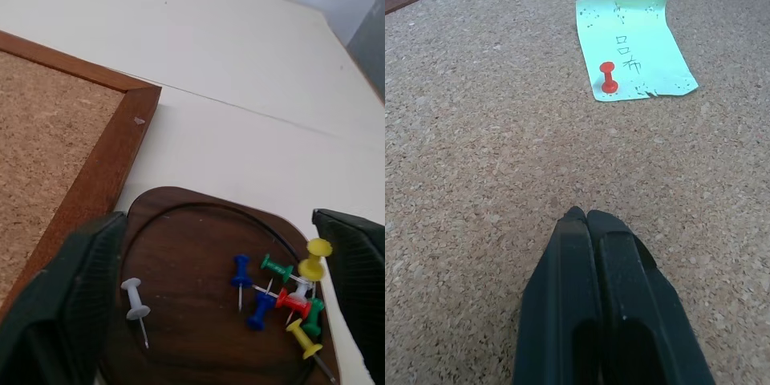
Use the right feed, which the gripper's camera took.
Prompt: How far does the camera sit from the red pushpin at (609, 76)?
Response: about 14.7 cm

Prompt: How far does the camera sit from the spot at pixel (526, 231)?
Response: about 10.4 cm

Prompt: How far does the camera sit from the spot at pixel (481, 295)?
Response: about 9.1 cm

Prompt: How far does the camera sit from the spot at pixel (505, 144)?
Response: about 12.5 cm

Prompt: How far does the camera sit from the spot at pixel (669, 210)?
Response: about 11.2 cm

